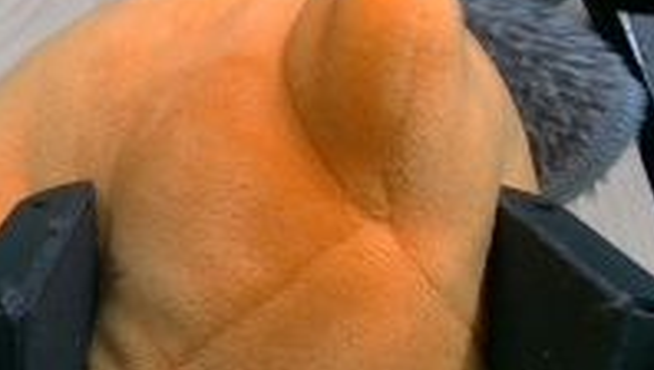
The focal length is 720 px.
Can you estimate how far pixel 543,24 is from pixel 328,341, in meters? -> 0.121
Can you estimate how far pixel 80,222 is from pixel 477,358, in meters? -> 0.050
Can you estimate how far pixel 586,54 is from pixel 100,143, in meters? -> 0.125
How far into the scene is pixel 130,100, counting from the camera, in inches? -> 3.6
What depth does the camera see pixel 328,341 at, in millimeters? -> 79
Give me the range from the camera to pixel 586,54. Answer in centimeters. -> 17.5
